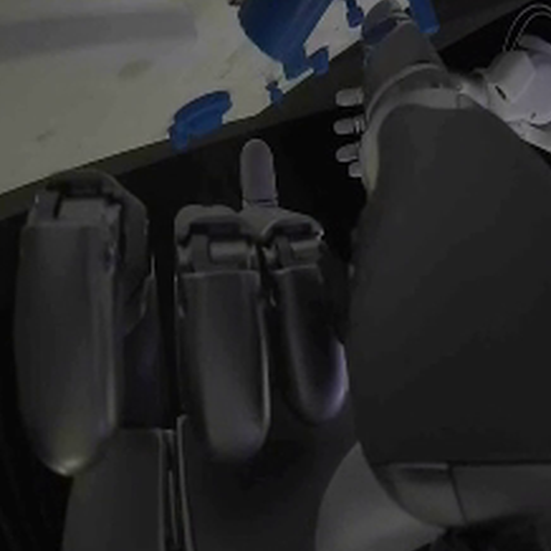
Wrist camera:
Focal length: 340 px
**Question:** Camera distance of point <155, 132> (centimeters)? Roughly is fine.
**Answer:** 34

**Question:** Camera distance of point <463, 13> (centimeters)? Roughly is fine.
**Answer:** 38

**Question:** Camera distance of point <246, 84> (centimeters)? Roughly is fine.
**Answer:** 33

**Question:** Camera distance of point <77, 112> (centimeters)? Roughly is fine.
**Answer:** 18

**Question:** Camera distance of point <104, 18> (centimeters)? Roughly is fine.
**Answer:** 13

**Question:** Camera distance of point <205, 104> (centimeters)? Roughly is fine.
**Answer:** 31

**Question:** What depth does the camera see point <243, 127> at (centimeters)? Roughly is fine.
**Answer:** 56

